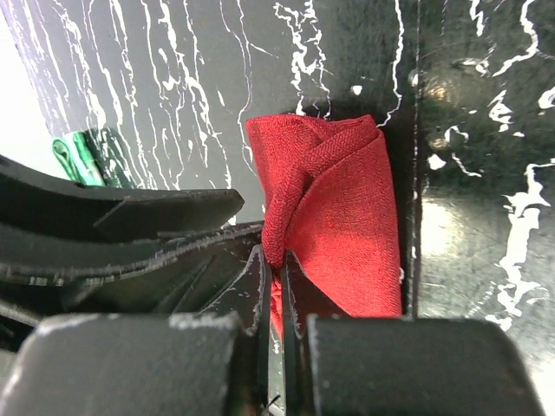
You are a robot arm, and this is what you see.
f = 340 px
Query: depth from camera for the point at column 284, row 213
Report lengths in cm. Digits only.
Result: 13.3
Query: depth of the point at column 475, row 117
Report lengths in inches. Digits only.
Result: 5.1
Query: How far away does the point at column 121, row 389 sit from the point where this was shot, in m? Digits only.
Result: 0.029
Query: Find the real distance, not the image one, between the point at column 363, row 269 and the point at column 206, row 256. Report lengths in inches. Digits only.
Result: 3.0
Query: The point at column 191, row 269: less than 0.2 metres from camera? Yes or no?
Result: yes
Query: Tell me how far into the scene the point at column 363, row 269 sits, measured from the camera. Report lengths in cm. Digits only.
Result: 16.7
